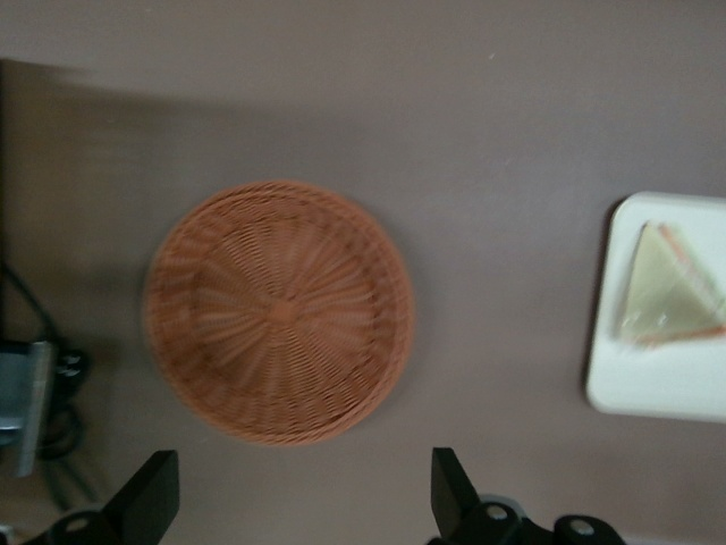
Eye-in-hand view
<question>In this photo, does the basket near 277,312 lie less than 20 cm from the point the shot was taken from? Yes or no?</question>
<answer>no</answer>
<question>Is the sandwich near 669,290 farther from the camera than the surface at 36,445, or is it the other way around? Reply in plain English.</question>
<answer>My answer is the sandwich near 669,290.</answer>
<question>At what distance from the camera does the tray near 658,379 appear, in cm? Reply in plain English.</question>
<answer>Somewhere near 54.3 cm.</answer>
<question>what is distance between the tray near 658,379 and the sandwich near 669,290
Give it in cm. Reply in plain English.</question>
<answer>It's about 11.2 cm.</answer>
<question>For this image, determine the depth of the surface at 488,23. Give it in cm. Reply in plain English.</question>
<answer>It's roughly 50.1 cm from the lens.</answer>
<question>Does the gap between the lens and the surface at 120,270 exceed 80 cm? Yes or no?</question>
<answer>no</answer>
<question>How much distance separates the camera from the surface at 447,348, in cm? Reply in plain English.</question>
<answer>Maybe 53.4 cm.</answer>
<question>Please report the distance between the lens and the surface at 405,172. Give it in cm. Reply in plain English.</question>
<answer>I'd say 51.5 cm.</answer>
